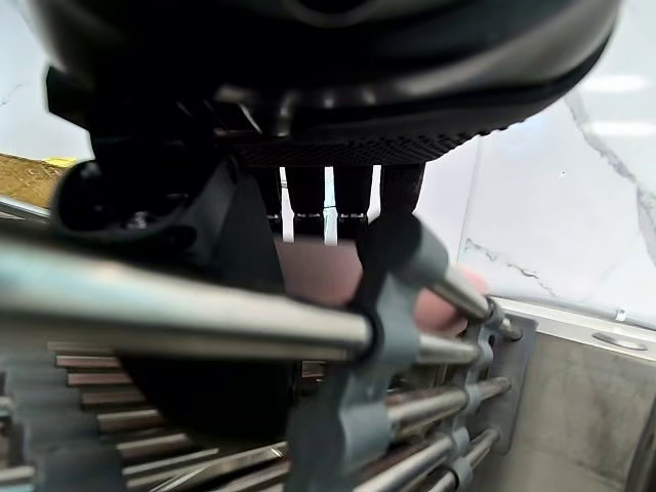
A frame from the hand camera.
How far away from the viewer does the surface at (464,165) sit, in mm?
394

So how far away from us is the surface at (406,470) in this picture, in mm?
72

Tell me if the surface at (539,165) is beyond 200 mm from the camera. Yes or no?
yes

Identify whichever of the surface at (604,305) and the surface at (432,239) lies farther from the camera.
surface at (604,305)

